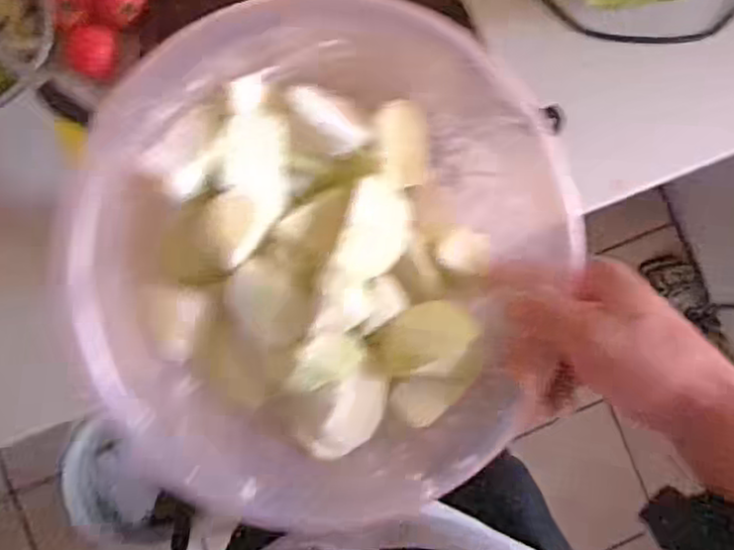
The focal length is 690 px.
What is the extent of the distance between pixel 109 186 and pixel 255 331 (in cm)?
11.5

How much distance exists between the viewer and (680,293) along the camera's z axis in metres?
1.543

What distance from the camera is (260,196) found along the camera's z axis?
1.257 feet

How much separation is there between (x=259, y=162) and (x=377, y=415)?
0.168 metres

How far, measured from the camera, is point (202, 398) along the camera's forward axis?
41.6cm

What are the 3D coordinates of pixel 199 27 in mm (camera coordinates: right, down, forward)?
(-85, -126, 350)

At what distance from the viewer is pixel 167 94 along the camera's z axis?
1.160 feet

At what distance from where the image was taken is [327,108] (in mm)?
413

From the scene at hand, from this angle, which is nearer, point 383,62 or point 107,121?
point 107,121

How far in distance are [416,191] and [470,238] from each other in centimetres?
5.1

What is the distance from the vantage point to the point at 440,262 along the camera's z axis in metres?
0.438

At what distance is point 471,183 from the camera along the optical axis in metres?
0.461

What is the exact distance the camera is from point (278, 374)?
40.2 centimetres

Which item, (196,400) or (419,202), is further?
(419,202)

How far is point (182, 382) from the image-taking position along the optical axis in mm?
414

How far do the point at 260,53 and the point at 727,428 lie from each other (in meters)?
0.332

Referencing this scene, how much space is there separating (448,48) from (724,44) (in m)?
1.280

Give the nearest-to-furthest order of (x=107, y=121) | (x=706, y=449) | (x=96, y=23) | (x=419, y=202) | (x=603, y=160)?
(x=107, y=121)
(x=706, y=449)
(x=419, y=202)
(x=96, y=23)
(x=603, y=160)

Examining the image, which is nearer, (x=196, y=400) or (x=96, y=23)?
(x=196, y=400)

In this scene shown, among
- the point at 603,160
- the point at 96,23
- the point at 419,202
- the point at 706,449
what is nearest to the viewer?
the point at 706,449

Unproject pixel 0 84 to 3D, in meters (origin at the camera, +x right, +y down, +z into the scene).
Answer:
(-0.347, -0.181, 0.665)

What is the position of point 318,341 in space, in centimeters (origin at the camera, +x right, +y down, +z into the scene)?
(-2.7, 3.7, 38.8)

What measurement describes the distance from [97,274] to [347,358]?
14.0 centimetres
